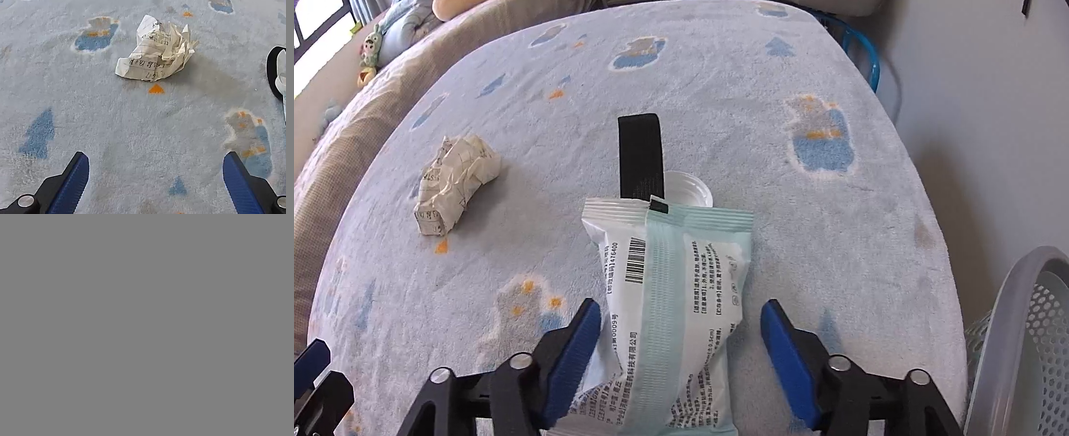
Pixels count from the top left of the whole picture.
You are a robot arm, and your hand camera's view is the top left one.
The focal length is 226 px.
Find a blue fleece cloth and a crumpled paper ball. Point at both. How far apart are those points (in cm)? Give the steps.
Blue fleece cloth: pixel (45, 81), depth ~ 21.9 cm
Crumpled paper ball: pixel (159, 50), depth ~ 22.6 cm
Difference in the image plane ~ 12.5 cm
Depth difference = 22.6 - 21.9 = 0.7 cm
Distance = sqrt(difference in the image plane**2 + depth difference**2) = sqrt(12.5**2 + 0.7**2) = 12.5 cm
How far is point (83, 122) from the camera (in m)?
0.196
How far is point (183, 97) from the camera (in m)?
0.229
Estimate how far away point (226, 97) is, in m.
0.237
